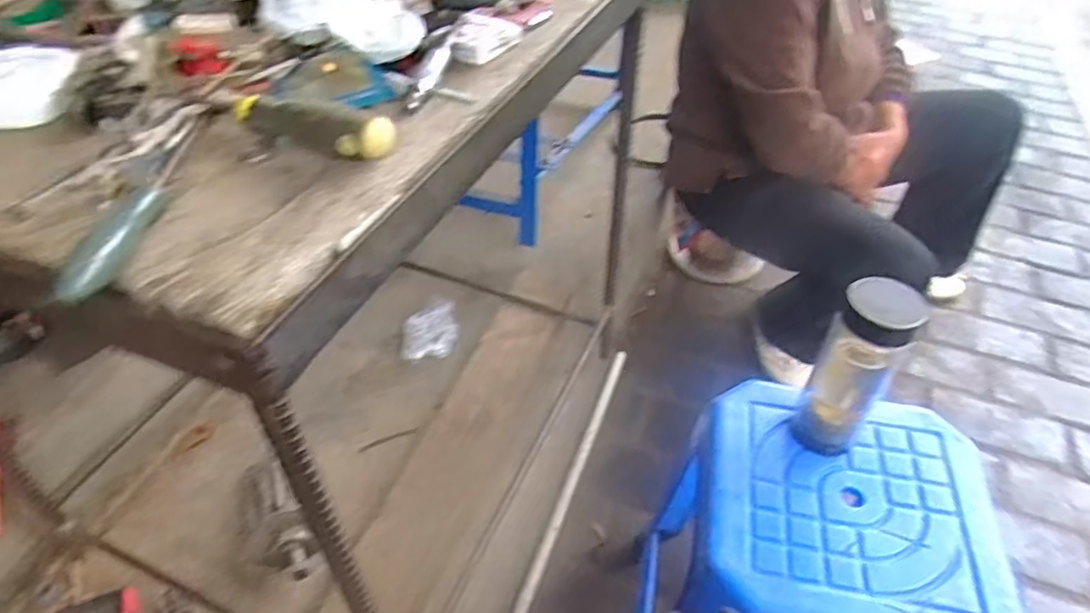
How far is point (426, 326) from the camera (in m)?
1.131
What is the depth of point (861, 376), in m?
0.604
